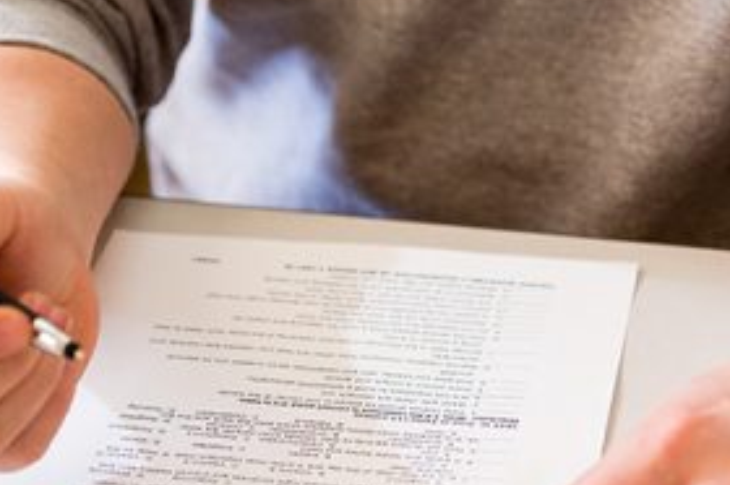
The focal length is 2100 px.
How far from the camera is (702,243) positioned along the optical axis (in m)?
1.14

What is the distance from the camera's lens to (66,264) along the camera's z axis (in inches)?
30.3

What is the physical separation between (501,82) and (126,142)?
0.82 ft

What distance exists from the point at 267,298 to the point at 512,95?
0.93ft

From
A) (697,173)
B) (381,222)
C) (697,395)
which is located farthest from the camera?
(697,173)

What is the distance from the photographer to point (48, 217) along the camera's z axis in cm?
78

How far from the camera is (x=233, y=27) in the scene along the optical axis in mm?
1144

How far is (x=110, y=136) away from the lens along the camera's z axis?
904 millimetres

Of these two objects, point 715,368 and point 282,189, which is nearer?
point 715,368

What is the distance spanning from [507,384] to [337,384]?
0.06 metres

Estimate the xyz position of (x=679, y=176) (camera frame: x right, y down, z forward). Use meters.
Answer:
(0.16, -0.03, 1.09)

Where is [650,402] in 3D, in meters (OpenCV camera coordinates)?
(0.11, 0.06, 0.79)

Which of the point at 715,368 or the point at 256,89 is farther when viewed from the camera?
the point at 256,89

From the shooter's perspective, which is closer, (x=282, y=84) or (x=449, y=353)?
(x=449, y=353)

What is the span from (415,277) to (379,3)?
0.79 feet

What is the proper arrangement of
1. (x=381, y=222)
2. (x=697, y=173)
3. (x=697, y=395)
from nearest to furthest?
(x=697, y=395)
(x=381, y=222)
(x=697, y=173)

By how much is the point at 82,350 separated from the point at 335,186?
0.45 meters

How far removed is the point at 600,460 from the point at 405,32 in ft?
1.25

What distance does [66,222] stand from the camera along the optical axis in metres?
0.79

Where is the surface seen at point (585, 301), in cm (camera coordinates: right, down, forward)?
(9, 2, 85)

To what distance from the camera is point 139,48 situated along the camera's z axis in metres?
1.01

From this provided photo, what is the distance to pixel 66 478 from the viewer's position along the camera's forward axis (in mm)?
761

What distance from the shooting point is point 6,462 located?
0.74 meters
